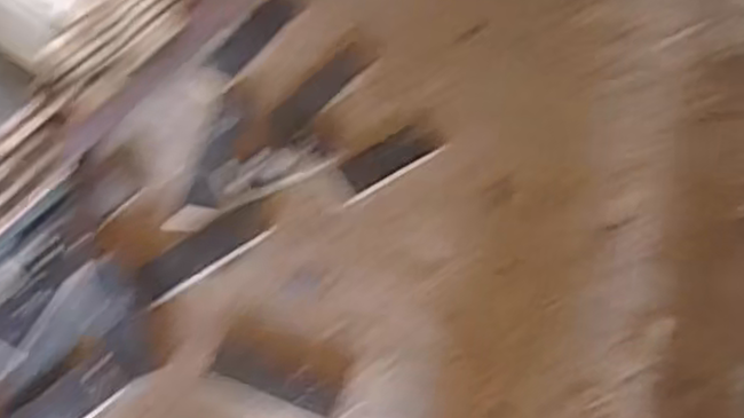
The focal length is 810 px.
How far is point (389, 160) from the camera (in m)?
0.98
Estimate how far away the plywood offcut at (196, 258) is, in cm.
91.7
